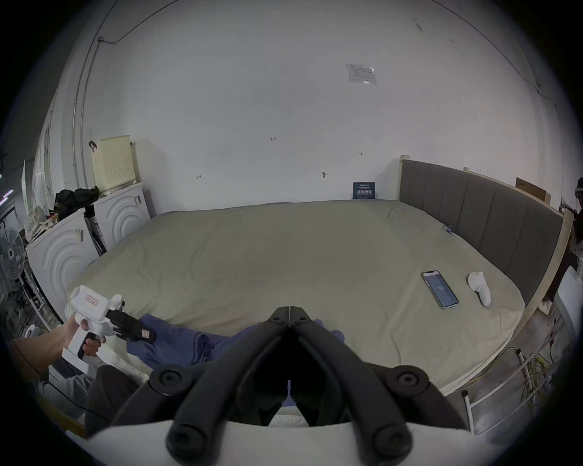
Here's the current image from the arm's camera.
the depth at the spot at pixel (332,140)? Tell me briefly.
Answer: Around 42 in.
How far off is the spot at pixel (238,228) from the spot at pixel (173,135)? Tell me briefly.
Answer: About 42 in apart.
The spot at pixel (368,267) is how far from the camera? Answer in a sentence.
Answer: I'd say 20 in.
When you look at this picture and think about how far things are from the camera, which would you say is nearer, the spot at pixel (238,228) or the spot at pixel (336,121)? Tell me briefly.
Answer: Going with the spot at pixel (238,228).
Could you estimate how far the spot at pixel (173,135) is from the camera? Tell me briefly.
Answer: Looks like 42 in.
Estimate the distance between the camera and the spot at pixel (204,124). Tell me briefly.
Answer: 41 in.
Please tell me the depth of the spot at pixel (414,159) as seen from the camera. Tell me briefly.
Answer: 42 in.
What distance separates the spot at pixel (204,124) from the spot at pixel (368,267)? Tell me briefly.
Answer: Approximately 55 in.
